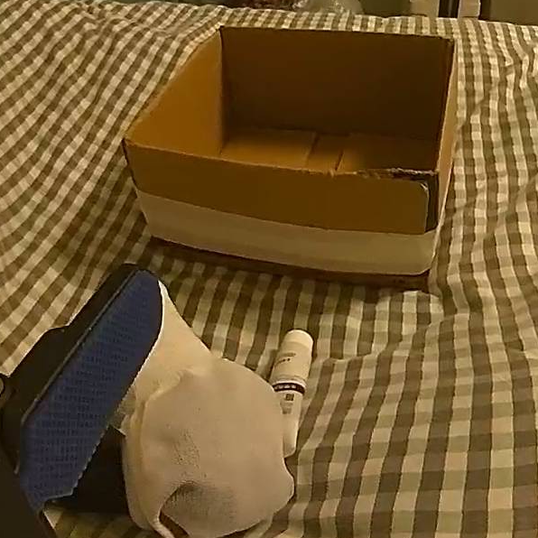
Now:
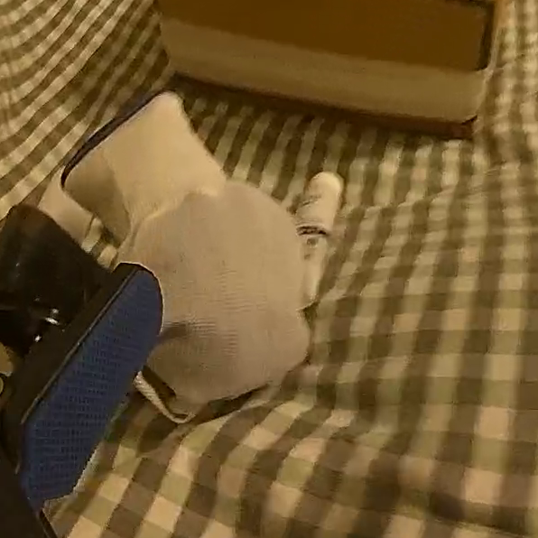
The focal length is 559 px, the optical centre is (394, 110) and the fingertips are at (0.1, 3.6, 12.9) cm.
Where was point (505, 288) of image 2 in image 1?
[454, 434]
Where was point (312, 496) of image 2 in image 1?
out of view
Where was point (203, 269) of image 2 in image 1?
[200, 438]
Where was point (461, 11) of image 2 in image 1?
[407, 185]
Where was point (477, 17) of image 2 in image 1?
[422, 189]
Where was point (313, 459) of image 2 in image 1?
out of view
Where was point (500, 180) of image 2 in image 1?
[452, 330]
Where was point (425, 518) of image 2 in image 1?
out of view
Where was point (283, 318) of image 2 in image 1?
[270, 469]
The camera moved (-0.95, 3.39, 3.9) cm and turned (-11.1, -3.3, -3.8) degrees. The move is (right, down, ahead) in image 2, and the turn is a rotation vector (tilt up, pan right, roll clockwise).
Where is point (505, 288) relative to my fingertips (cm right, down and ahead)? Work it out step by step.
Same point in image 1: (454, 434)
Lens distortion: large, but it mostly cancels out here
Corrected for the turn = (454, 434) rotated by (11.1, 3.3, 3.8) degrees = (464, 308)
Parallax in x = 464 - 505 = -41 px
Pixels from centre = 464 - 394 = 70 px
Depth = (focal length * move right - pixels from centre * move ahead) / parallax = (559 * (-0.95) - 70 * 3.9) / (-41) = (-531.05 - 273) / (-41) = -804.05 / (-41) = 19.6 cm
Right of the camera ~ 4.1 cm
Down from the camera ~ 6.6 cm
Offset = (right, down, depth) - fingertips = (4.1, 6.6, 19.6) - (0.1, 3.6, 12.9) = (4.0, 3.0, 6.7) cm
Is that point where the fingertips would close? no
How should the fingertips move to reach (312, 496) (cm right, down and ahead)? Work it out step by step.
Same point in image 1: out of view, so can't triangulate
Estimated depth ~ 13.2 cm
Right of the camera ~ -2.4 cm
Down from the camera ~ 11.2 cm
Offset = (right, down, depth) - fingertips = (-2.4, 11.2, 13.2) - (0.1, 3.6, 12.9) = (-2.5, 7.6, 0.3) cm
Is that point where the fingertips would close? no
